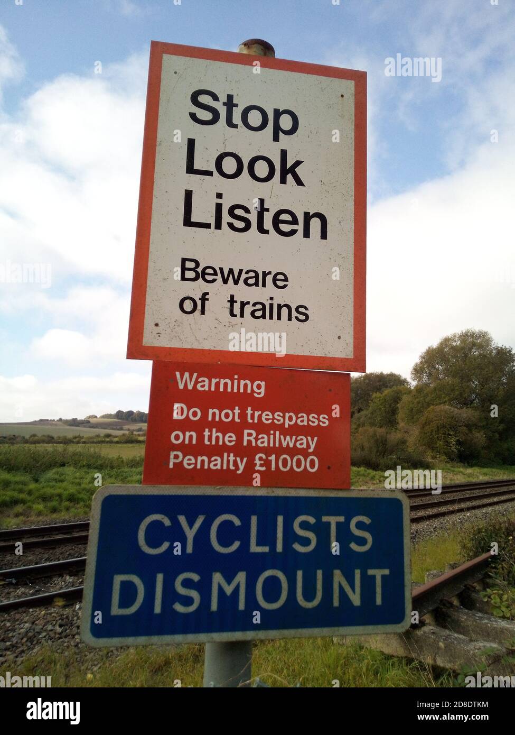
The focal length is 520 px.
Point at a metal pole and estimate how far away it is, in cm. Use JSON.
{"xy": [234, 651], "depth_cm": 96.0}
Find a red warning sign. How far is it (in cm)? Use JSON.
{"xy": [248, 427], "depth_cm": 100.8}
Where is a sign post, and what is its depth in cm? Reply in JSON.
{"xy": [223, 378], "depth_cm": 101.2}
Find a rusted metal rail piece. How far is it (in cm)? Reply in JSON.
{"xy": [448, 584], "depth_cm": 322.6}
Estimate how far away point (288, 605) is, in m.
0.924
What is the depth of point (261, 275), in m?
1.094
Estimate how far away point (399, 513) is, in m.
1.003
